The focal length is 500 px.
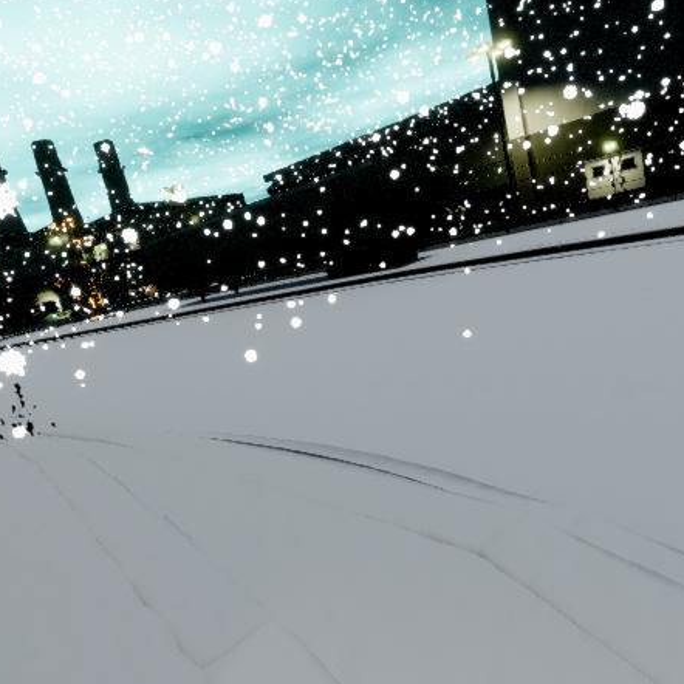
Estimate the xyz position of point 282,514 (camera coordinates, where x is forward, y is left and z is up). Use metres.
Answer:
(2.69, 0.33, -0.94)

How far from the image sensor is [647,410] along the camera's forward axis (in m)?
3.46

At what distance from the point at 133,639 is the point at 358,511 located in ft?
3.67

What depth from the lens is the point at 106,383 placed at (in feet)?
33.3

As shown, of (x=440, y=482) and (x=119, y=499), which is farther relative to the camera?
(x=119, y=499)

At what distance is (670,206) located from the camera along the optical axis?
48.4 ft

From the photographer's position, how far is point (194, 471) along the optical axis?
3.59 m

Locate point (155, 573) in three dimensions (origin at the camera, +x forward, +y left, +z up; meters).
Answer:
(2.41, 0.92, -1.13)

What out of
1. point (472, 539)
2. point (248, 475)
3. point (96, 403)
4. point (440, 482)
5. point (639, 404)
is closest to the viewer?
point (472, 539)

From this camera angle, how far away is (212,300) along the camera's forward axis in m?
24.8

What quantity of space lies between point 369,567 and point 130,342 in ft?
54.7

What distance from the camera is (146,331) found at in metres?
19.7

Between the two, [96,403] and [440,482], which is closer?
[440,482]

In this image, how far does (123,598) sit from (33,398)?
32.3ft

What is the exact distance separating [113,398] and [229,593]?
7124mm

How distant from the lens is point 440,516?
90.9 inches

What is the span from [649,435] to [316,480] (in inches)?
82.6

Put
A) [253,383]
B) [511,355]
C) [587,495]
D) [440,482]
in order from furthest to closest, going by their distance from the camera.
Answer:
[253,383]
[511,355]
[440,482]
[587,495]

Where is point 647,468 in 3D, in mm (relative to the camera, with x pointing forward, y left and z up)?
(2813, -1701, -705)

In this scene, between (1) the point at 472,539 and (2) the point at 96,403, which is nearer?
(1) the point at 472,539

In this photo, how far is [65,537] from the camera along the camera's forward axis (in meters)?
3.04

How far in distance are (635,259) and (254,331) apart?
824 centimetres

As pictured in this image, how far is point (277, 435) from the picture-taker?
4.67 meters
